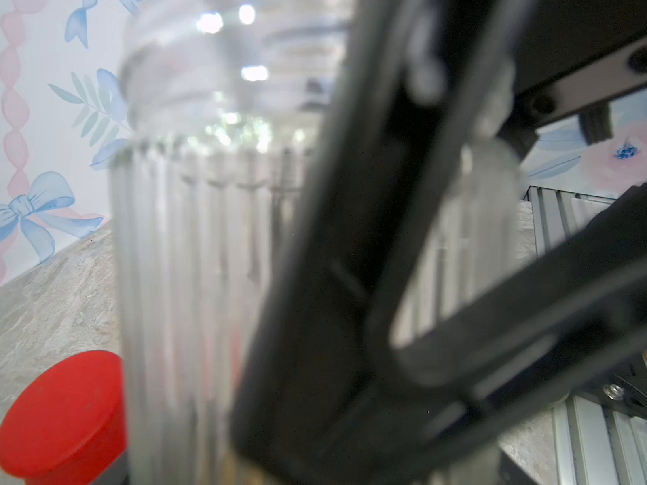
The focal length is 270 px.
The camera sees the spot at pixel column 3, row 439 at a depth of 139 millimeters.
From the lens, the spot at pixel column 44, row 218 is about 451 millimeters away.
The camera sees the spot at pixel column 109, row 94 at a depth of 496 millimeters.
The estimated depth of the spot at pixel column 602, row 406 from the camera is 269 millimeters.
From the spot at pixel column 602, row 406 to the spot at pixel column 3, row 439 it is 464 millimeters.
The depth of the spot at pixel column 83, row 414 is 148 millimeters.
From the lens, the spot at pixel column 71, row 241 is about 490 millimeters away.
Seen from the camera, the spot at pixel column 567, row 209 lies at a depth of 496 millimeters.
